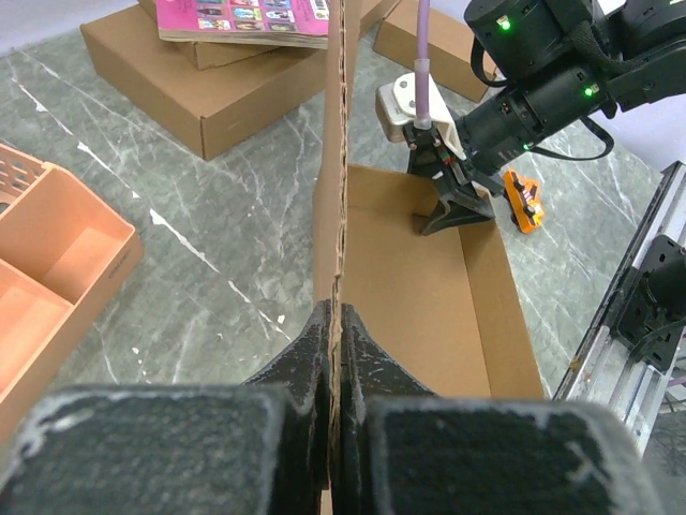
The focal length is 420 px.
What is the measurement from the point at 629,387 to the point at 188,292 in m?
0.472

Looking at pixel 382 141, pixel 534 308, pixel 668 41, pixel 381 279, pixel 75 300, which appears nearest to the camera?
pixel 668 41

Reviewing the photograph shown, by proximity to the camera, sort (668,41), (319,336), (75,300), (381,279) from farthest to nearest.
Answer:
(381,279) → (75,300) → (668,41) → (319,336)

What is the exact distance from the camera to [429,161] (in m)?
0.425

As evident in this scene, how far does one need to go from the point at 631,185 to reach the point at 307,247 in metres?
0.510

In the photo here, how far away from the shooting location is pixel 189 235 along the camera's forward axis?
1.387 ft

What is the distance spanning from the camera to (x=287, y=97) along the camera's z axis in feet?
1.681

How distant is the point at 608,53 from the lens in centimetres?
28.7

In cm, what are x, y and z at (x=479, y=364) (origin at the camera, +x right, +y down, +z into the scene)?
(13.7, 10.3, 41.5)

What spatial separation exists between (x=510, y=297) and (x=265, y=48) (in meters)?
0.381

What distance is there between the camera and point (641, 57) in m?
0.272

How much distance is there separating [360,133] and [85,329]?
1.253 feet

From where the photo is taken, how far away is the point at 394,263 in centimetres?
44.8

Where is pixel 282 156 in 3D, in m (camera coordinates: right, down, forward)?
(-0.071, -0.124, 0.498)

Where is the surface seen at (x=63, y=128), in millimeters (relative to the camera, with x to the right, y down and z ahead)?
(-302, -143, 451)

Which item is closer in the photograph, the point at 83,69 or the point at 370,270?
the point at 370,270

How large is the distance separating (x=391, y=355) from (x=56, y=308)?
29.0 cm

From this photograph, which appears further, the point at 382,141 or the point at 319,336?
the point at 382,141

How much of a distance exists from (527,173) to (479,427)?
61.2 cm

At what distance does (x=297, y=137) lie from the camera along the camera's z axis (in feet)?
1.696

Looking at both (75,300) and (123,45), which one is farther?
(123,45)

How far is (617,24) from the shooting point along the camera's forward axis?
299mm

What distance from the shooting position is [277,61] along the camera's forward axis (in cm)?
48.2
